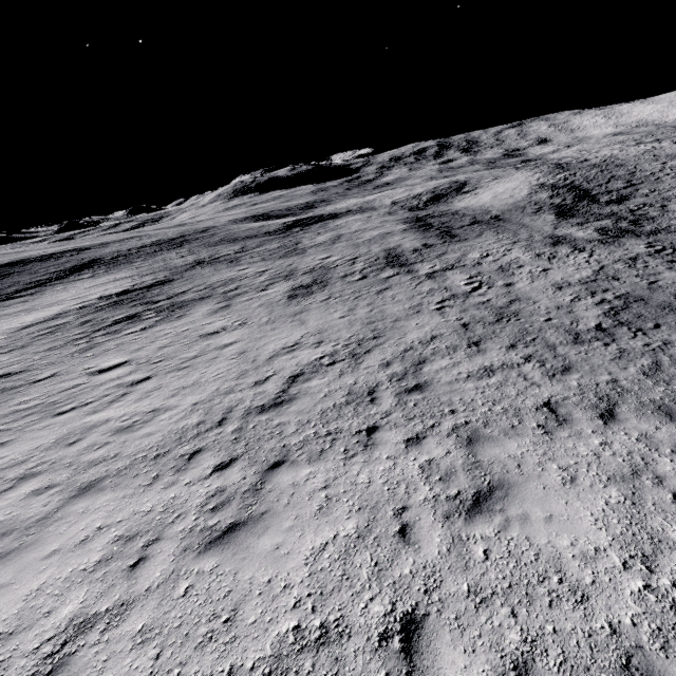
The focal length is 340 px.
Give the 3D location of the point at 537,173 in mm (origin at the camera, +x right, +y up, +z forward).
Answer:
(30926, 25512, 52500)

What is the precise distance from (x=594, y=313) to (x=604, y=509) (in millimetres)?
10205

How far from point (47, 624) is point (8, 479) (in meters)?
5.33

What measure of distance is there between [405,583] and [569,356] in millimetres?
8588

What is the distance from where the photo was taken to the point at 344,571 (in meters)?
4.60

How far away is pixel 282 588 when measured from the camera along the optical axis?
449 cm

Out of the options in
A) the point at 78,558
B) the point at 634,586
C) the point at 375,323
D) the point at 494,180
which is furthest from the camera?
the point at 494,180

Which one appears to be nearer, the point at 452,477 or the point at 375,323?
the point at 452,477

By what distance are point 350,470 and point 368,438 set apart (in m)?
1.06

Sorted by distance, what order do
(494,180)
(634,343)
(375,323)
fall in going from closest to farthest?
1. (634,343)
2. (375,323)
3. (494,180)

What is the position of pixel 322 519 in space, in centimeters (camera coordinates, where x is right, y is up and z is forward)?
(-25, -296, 552)

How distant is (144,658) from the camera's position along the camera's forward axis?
3922mm

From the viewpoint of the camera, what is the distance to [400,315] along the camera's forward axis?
609 inches

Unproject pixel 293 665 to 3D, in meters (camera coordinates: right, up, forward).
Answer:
(-0.48, -3.54, 3.65)

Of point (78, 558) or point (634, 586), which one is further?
point (78, 558)

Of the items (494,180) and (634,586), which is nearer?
(634,586)

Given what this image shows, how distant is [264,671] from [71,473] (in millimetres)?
6862

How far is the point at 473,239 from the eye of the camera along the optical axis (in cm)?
2811

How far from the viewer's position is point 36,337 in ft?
71.7

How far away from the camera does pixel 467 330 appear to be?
12.8 meters

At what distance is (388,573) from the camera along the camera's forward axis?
177 inches

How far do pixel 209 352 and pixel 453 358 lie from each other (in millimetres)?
10086

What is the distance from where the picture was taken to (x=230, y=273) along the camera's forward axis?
3081 cm
